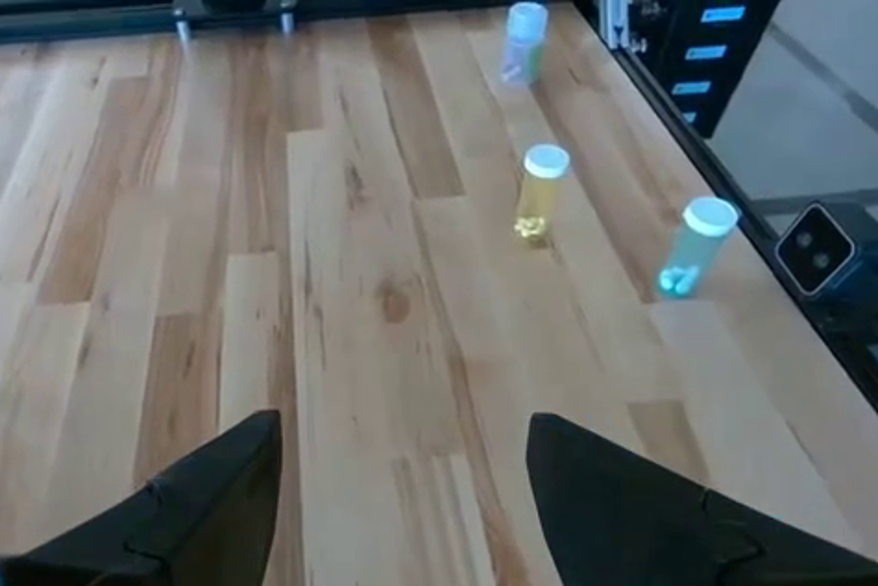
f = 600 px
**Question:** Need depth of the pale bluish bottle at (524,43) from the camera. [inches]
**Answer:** around 20.1 inches

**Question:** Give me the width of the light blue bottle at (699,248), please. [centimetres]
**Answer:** around 2.6 centimetres

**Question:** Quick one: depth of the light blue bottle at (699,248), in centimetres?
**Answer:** around 35.2 centimetres

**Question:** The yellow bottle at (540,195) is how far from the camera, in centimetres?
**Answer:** around 39.0 centimetres

